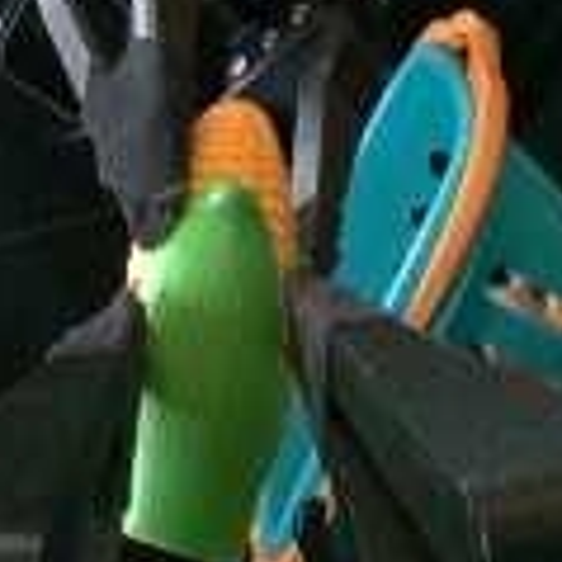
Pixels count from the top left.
Out of the surface at (422, 186) and the surface at (460, 195), closest to the camera is the surface at (460, 195).
The z-distance from the camera to the surface at (40, 304) is 58.1 centimetres.
The surface at (11, 295) and the surface at (545, 54) are 43.7 centimetres apart.
